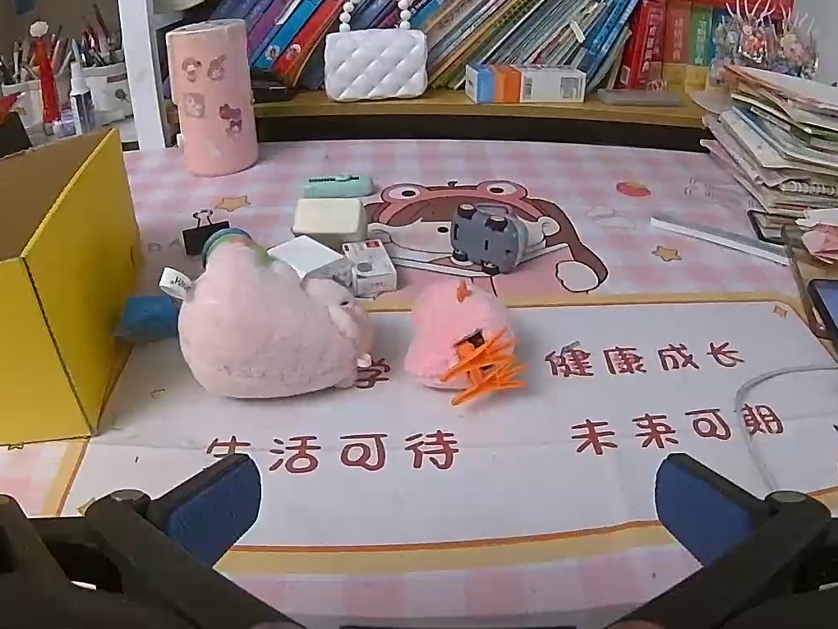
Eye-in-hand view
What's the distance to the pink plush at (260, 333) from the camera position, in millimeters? 315 millimeters
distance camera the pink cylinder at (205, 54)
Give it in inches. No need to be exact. 22 inches
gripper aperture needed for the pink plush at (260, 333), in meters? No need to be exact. 0.07 meters
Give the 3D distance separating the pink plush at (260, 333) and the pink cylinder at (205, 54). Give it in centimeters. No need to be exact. 41 centimeters
